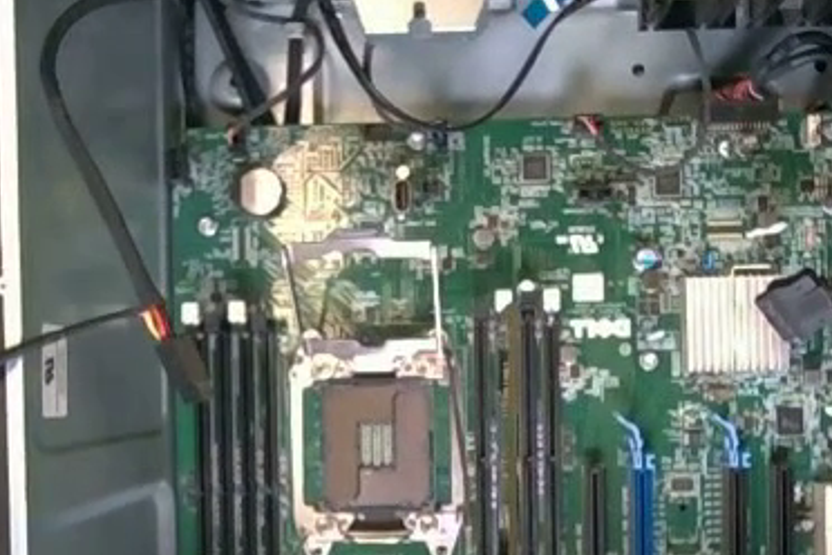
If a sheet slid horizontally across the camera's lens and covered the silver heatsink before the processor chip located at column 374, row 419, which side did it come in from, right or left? right
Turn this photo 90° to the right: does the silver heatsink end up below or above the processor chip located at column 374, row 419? below
